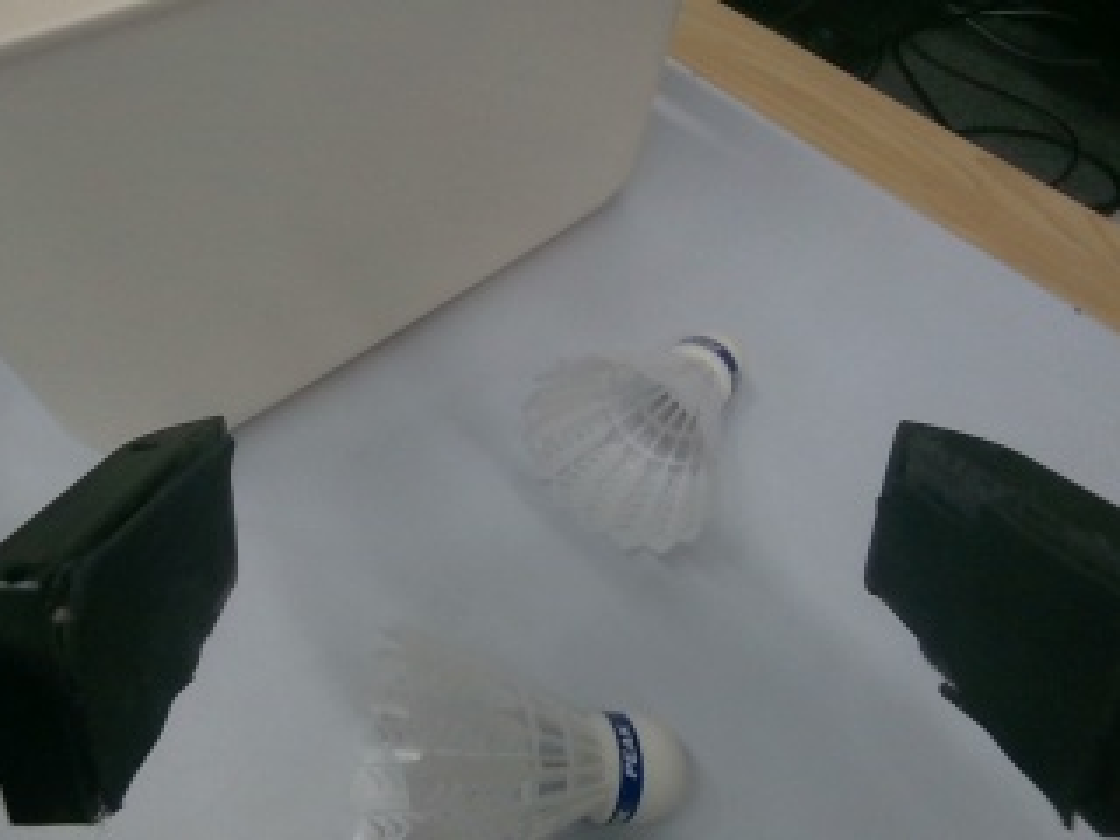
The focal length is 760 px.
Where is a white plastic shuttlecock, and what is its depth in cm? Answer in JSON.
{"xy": [498, 764], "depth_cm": 16.2}
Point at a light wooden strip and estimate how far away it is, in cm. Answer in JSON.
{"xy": [1118, 274], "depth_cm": 33.9}
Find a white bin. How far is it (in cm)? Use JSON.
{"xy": [201, 183], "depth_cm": 17.0}
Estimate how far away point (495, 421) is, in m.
0.263
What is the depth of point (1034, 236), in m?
0.352
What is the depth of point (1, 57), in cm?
12.5
